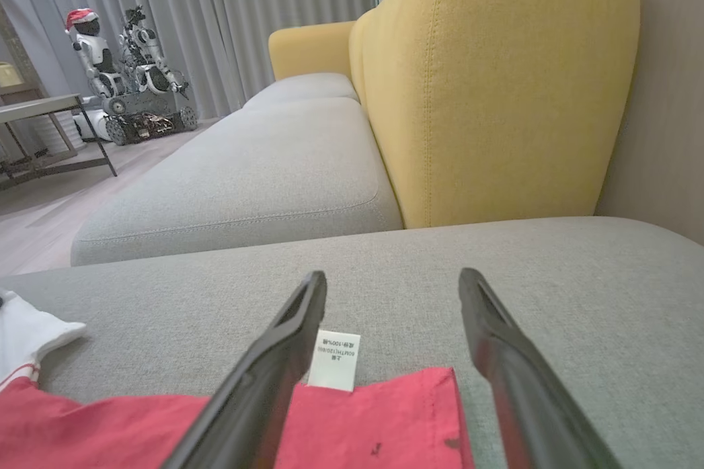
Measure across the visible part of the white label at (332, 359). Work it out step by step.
Physical size ≈ 3.2 cm
Opposite edges: (329, 388), (336, 332)
Size in pixels = √((336 − 329)² + (388 − 332)²) = 56 px
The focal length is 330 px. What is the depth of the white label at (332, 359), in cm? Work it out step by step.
Depth = focal length × physical size / size in pixels = 330 × 3.2 / 56 = 18.9 cm
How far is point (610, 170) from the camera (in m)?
0.502
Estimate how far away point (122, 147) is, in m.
2.568
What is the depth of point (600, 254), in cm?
31.4
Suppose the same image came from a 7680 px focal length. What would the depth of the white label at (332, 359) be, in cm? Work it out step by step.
Depth = focal length × physical size / size in pixels = 7680 × 3.2 / 56 = 438.9 cm
